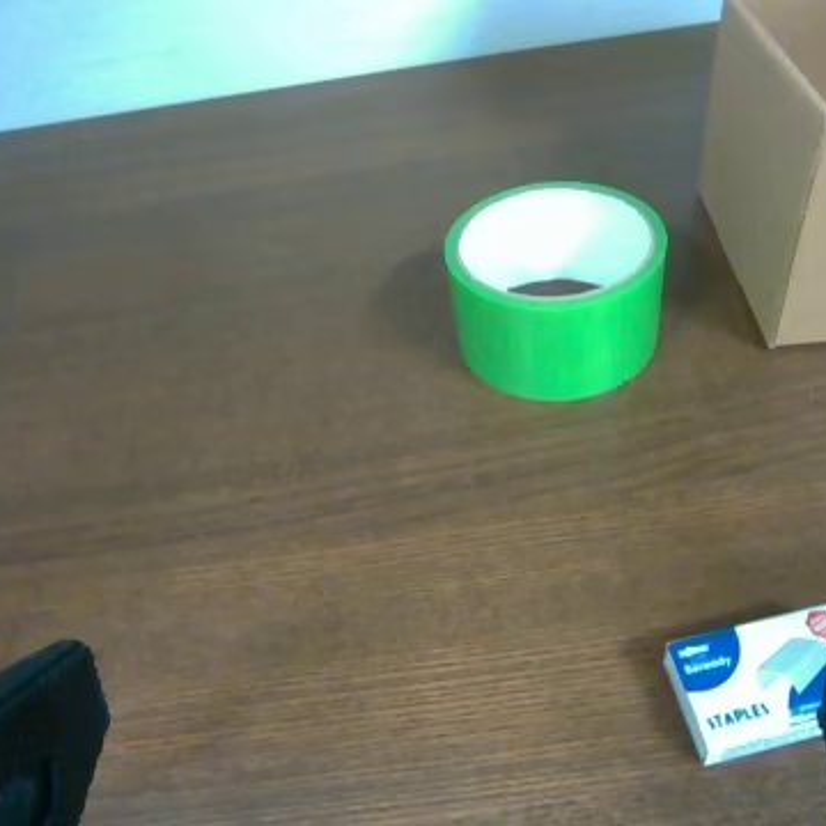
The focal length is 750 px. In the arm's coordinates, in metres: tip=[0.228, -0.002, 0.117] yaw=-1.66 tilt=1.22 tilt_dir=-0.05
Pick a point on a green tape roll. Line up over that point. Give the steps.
Green tape roll: at (558, 244)
Spot straight below the gripper: below the image
Gap right in the image ≈ 0.028 m
Gap up in the image ≈ 0.256 m
Image right, in the arm's axes = (cos(yaw), sin(yaw)) = (cos(-1.66), sin(-1.66)) = (-0.089, -0.996)
Image up, in the arm's axes = (-sin(yaw), cos(yaw)) = (0.996, -0.089)
Move = gap right × image right + gap up × image up = 0.028 × (-0.089, -0.996) + 0.256 × (0.996, -0.089) = (0.252, -0.051) m
New position = tip + move = (0.228, -0.002) + (0.252, -0.051) = (0.480, -0.053) m
Distance to move = √(0.252² + (-0.051)²) = 0.257 m
Already lined up (within 0.02 m)? 0.257 ≥ 0.02, so no
